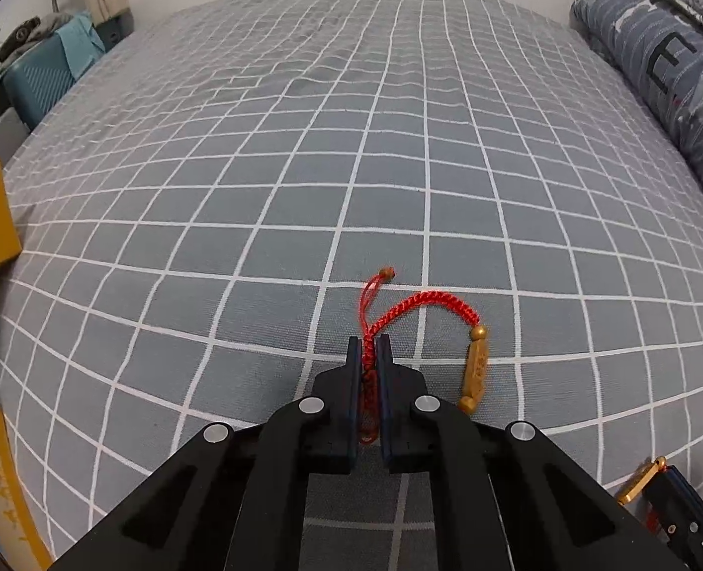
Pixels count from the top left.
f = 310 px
<question>What's the depth to point [370, 292]?</question>
<answer>approximately 15.0 centimetres</answer>
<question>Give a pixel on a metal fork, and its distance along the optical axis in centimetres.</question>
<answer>not in view</answer>
<question>Who is nearer to the camera, the grey checked bedsheet near [369, 172] or point [570, 414]?</question>
<answer>point [570, 414]</answer>
<question>Depth of point [387, 251] from the viewer?</question>
<answer>approximately 16.3 centimetres</answer>
